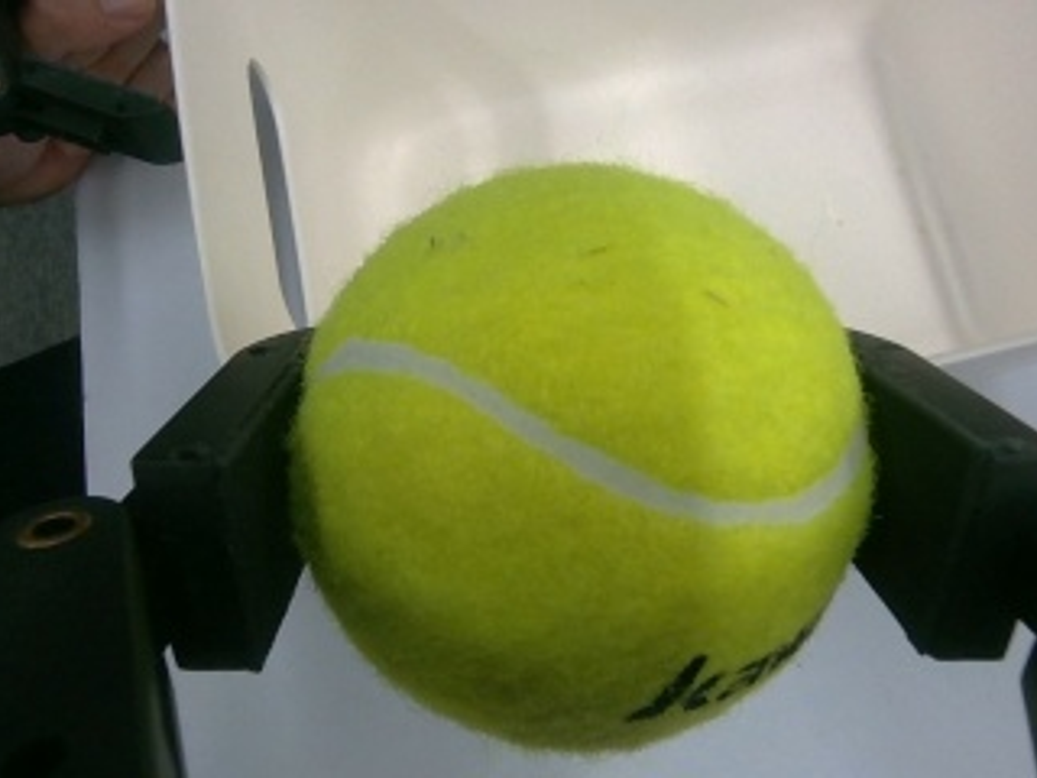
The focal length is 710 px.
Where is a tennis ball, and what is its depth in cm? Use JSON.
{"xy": [584, 474], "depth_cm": 6.7}
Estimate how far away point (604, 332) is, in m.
0.07
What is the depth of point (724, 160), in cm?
29.0
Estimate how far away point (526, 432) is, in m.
0.07
